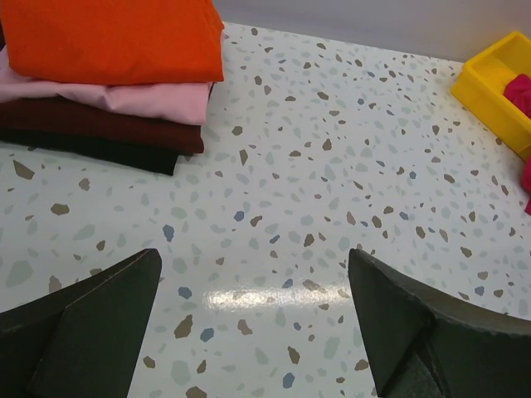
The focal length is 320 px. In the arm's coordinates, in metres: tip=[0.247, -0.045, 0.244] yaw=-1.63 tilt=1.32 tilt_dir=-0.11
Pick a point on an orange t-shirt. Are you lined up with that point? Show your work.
Orange t-shirt: at (108, 37)
Spot straight below the gripper: (214, 320)
Error right in the picture ≈ -0.146 m
Error up in the picture ≈ 0.275 m
Picture right, in the arm's axes = (cos(yaw), sin(yaw)) = (cos(-1.63), sin(-1.63)) = (-0.059, -0.998)
Picture up, in the arm's axes = (-sin(yaw), cos(yaw)) = (0.998, -0.059)
Move = error right × picture right + error up × picture up = -0.146 × (-0.059, -0.998) + 0.275 × (0.998, -0.059) = (0.283, 0.129) m
Goal = tip + move = (0.247, -0.045) + (0.283, 0.129) = (0.530, 0.084) m
Length of the move = √(0.283² + 0.129²) = 0.311 m
Lined up (within 0.02 m)? 0.311 ≥ 0.02, so no
